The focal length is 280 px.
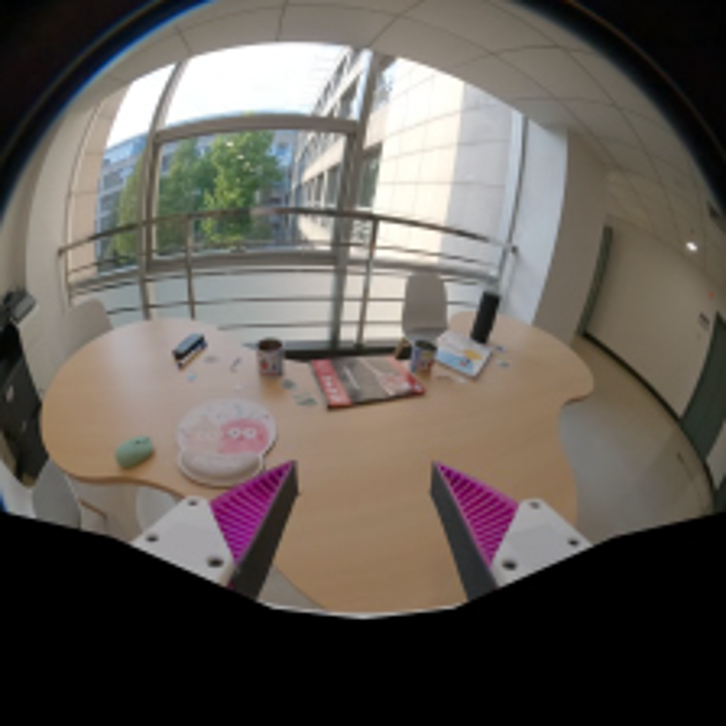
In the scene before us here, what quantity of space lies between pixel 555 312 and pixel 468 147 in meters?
1.791

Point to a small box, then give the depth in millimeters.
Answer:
[461,358], 960 millimeters

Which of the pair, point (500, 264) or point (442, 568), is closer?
point (442, 568)

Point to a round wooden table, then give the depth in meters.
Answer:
(390, 455), 0.564 meters

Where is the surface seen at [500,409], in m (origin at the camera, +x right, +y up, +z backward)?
(0.395, -0.138, -0.742)

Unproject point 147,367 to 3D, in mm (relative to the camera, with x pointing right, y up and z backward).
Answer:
(-653, -17, -671)

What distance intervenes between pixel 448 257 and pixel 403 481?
6.892ft

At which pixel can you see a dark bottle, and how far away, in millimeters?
(487, 316), 1076 millimeters

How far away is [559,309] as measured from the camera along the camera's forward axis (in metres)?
2.262

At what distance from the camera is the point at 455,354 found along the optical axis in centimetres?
97.6

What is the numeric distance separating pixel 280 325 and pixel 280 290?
10.73 inches

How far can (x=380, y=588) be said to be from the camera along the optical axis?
319mm

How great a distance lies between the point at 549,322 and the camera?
230.1cm

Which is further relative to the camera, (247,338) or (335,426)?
(247,338)

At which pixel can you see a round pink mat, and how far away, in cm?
(228,439), 52.4 cm

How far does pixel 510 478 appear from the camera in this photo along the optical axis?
0.527 m

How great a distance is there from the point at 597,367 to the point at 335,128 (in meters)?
4.557

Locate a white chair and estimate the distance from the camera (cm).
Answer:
(422,309), 184.5 cm

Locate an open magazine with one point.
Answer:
(367, 380)

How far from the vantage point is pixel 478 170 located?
204.1 centimetres

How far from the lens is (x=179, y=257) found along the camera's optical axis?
5.331ft

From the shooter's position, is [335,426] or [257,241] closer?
[335,426]

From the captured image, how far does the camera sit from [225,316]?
1919 millimetres
